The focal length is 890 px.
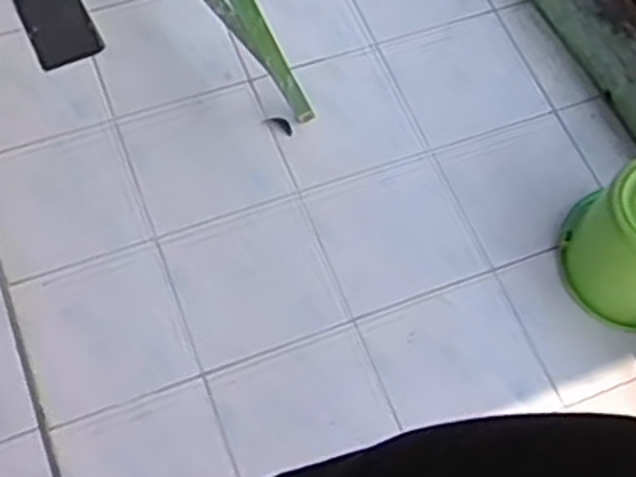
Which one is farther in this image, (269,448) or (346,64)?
(346,64)

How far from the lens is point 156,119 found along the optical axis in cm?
182.1

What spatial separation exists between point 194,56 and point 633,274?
1.006m

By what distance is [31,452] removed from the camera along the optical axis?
57.88 inches

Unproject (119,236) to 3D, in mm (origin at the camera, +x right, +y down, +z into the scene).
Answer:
(-383, -5, 1733)

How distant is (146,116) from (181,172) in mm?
146

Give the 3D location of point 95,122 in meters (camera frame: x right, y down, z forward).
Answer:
(-0.460, -0.240, 1.854)

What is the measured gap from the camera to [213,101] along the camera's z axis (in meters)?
1.836

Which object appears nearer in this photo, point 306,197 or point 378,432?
point 378,432

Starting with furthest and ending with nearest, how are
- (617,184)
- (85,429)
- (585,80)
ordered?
(585,80)
(85,429)
(617,184)

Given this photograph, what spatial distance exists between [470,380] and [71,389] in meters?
0.714

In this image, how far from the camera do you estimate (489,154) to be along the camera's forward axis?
1.745 metres

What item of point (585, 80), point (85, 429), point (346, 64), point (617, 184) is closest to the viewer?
point (617, 184)

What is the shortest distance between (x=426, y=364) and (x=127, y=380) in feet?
1.752

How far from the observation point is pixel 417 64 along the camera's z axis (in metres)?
1.889

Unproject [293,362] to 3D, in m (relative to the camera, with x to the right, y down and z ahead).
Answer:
(-0.042, 0.217, 1.557)

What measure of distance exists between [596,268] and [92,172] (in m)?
0.971

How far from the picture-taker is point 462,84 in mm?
1830

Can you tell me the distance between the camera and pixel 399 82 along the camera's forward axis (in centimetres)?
187.6

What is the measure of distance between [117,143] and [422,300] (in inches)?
27.16

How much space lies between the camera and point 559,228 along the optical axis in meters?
1.645

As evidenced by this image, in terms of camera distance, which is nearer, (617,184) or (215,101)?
(617,184)

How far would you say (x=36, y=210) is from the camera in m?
1.731
